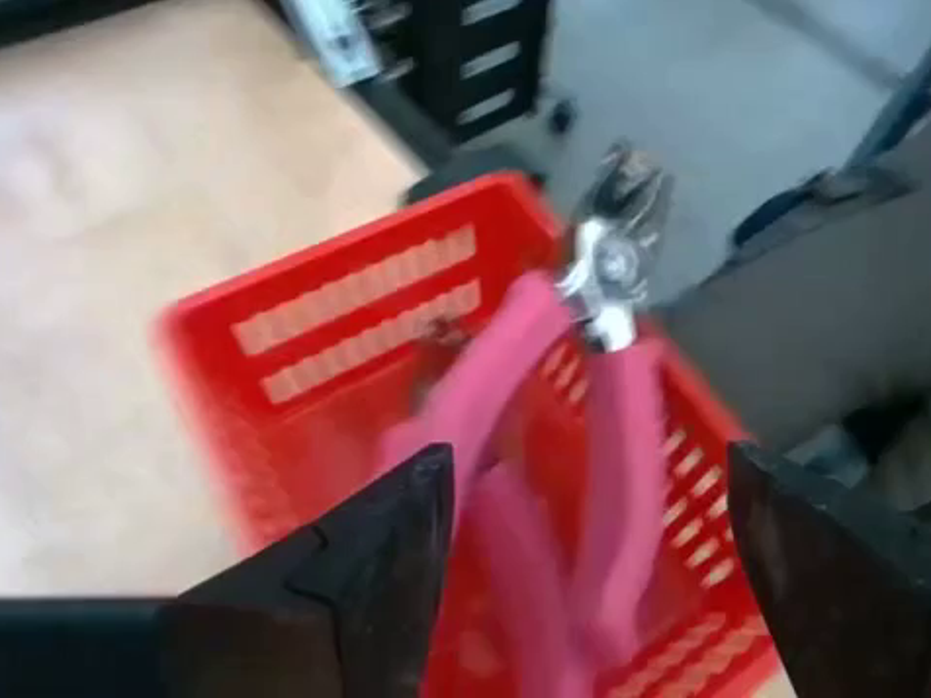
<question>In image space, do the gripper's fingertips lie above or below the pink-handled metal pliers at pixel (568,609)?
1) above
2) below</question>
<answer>1)</answer>
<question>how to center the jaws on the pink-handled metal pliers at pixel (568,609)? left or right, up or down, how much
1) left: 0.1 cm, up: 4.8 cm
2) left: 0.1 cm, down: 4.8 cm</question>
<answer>2)</answer>
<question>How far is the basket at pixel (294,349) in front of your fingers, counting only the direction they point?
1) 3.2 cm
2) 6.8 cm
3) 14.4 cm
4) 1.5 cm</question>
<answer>2)</answer>
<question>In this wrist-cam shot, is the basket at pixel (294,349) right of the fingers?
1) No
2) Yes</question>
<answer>1)</answer>
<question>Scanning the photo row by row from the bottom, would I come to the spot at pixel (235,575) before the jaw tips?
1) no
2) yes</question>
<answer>2)</answer>
